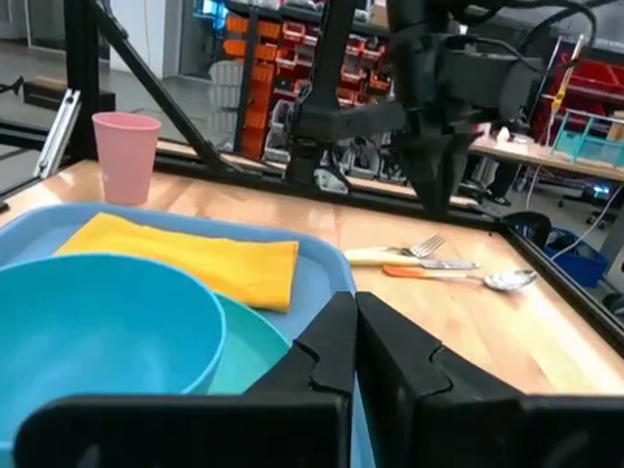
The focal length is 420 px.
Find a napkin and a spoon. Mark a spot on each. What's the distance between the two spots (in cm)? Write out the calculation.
Napkin: pixel (246, 271), depth ≈ 44.1 cm
Spoon: pixel (511, 280), depth ≈ 54.8 cm
Gap across the image ≈ 33.0 cm
Depth gap = 54.8 - 44.1 = 10.7 cm
Distance = sqrt(gap across the image^2 + depth gap^2) = sqrt(33.0^2 + 10.7^2) = 34.7 cm
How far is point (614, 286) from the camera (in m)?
2.777
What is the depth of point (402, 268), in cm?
54.6
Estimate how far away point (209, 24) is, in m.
4.839
